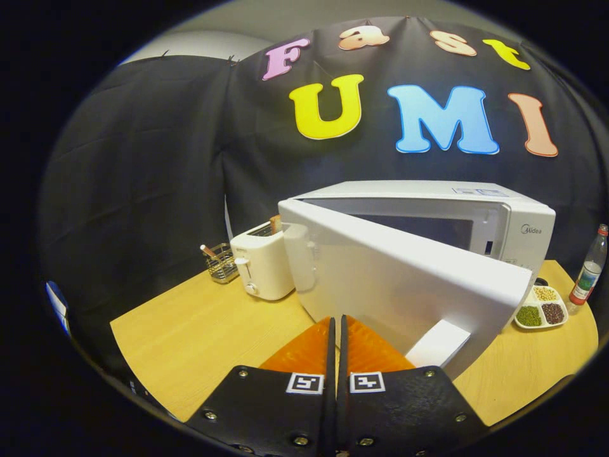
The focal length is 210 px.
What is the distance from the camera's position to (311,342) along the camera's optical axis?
103mm

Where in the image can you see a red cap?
(603, 230)

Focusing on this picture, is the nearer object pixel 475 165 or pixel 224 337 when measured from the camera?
pixel 224 337

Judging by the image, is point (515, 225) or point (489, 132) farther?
point (489, 132)

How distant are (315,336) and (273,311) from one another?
32.1 cm

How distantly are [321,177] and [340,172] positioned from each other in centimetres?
7.5

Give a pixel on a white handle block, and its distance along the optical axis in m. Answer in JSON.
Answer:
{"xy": [438, 344], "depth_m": 0.076}

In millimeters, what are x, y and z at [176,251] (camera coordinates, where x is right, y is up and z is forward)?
(-583, -105, 805)

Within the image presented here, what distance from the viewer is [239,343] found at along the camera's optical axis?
31.2 cm

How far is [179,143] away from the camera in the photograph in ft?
2.437

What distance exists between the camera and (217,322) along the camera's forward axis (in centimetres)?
38.0

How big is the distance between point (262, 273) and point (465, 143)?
0.680 meters

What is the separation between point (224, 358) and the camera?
0.271 metres

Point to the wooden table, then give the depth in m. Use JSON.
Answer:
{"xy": [195, 336], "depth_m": 0.333}

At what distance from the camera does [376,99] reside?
0.540 meters

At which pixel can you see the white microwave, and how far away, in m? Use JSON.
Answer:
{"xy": [519, 231], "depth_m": 0.132}

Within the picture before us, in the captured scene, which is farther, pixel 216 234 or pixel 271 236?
pixel 216 234

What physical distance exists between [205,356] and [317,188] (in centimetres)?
68.4

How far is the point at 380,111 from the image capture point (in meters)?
0.548

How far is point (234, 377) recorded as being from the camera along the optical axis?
0.061 metres

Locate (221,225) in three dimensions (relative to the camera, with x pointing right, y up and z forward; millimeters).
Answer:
(-426, 20, 1008)

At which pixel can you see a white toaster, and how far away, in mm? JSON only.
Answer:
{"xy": [262, 261], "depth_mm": 399}

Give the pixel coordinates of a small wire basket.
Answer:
(221, 263)
